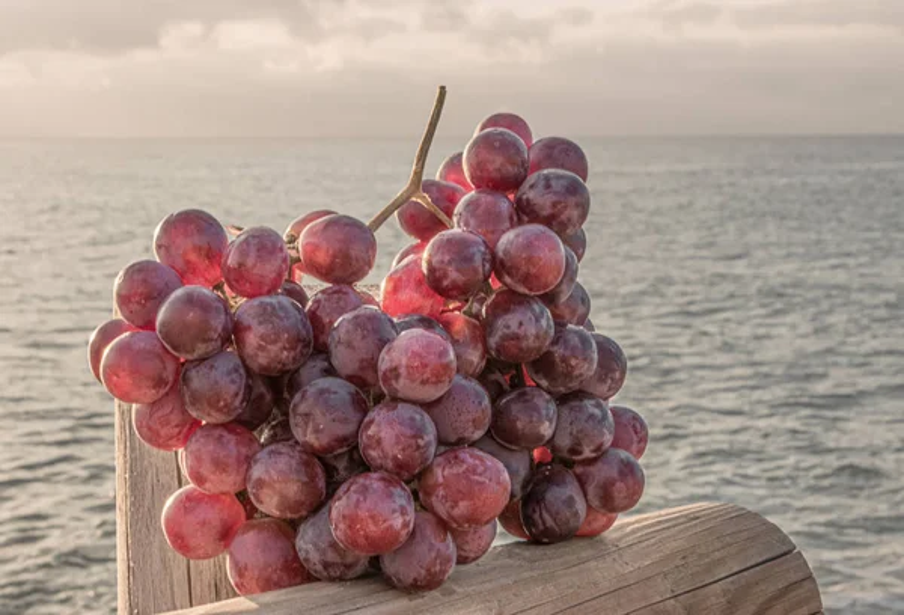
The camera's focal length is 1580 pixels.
(1) Distance of the grape stem near column 418, row 174 from the lens?
Solution: 502 millimeters.
(2) So how far away from us is the red grape near column 464, row 487 in this picture?
Solution: 452 millimeters.
(3) What's the depth to the surface at column 573, row 383?
Solution: 490 millimeters.
(4) Is it more than 230 millimeters from the camera to the surface at column 427, row 517? Return a boolean.
Solution: True
(5) At what distance from the camera does the surface at column 244, row 514 appear?
Solution: 485 millimeters.
(6) How much distance separates the camera from the bunch of grapes near column 383, row 380?
Solution: 453 millimeters.
(7) Tell me the distance from the viewpoint to the dark purple grape near column 271, row 335.
Solution: 458 millimeters.
